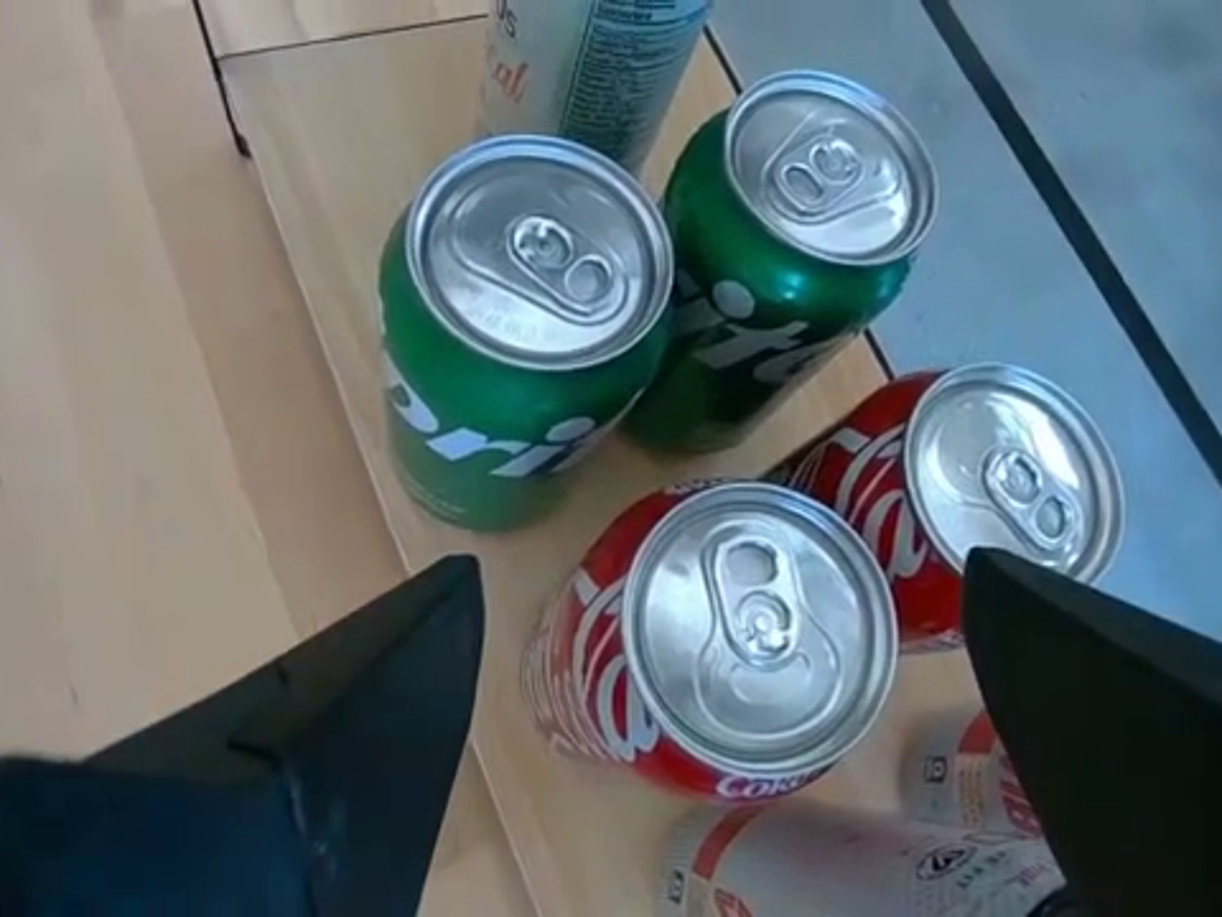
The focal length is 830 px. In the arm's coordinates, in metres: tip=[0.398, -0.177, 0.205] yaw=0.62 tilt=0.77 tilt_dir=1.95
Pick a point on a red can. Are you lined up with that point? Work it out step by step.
Red can: pixel (724, 640)
Going straight down, the gripper lands at: (634, 652)
Error right in the image: about 0.017 m
Error up in the image: about 0.003 m
Image right, in the arm's axes = (cos(yaw), sin(yaw)) = (cos(0.62), sin(0.62)) = (0.814, 0.581)
Image up, in the arm's axes = (-sin(yaw), cos(yaw)) = (-0.581, 0.814)
Move = error right * image right + error up * image up = 0.017 * (0.814, 0.581) + 0.003 * (-0.581, 0.814) = (0.012, 0.012) m
Goal = tip + move = (0.398, -0.177) + (0.012, 0.012) = (0.410, -0.165) m
Distance to move = sqrt(0.012^2 + 0.012^2) = 0.017 m
Lined up (within 0.02 m)? 0.017 < 0.02, so yes
